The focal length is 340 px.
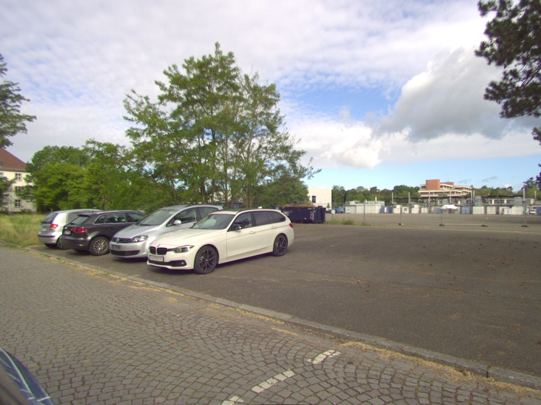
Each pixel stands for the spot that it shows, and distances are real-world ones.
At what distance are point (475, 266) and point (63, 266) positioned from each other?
10856 mm

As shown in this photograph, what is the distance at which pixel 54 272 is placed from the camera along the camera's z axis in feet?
28.8

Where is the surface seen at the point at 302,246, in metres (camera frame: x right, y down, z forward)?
(1.14, 1.53, 11.96)

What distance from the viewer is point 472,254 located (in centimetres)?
922

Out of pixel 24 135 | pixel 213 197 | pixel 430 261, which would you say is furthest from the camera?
pixel 24 135

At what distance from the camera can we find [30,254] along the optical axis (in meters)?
13.0

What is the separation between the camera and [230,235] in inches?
336

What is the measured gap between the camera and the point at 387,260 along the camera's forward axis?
348 inches

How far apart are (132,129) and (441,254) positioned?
16.0m

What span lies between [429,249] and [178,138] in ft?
40.8

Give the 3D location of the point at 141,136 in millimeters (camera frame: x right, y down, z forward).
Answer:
(-6641, -3302, 17638)

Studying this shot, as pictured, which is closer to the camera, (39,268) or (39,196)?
(39,268)

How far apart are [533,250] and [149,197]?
1518 cm

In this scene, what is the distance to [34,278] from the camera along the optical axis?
308 inches

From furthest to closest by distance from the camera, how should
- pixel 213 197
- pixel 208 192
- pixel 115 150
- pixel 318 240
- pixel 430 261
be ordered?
pixel 208 192 > pixel 213 197 > pixel 115 150 > pixel 318 240 > pixel 430 261

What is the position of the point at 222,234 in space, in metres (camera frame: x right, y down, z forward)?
(-1.19, 0.77, 8.41)

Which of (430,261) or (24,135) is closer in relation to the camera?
(430,261)

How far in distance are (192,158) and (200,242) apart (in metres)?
11.1

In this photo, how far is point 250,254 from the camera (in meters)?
9.11

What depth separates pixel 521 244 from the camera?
1097 centimetres

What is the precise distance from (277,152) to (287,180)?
193 cm

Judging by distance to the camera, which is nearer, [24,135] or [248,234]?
[248,234]

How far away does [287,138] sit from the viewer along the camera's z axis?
76.8 feet
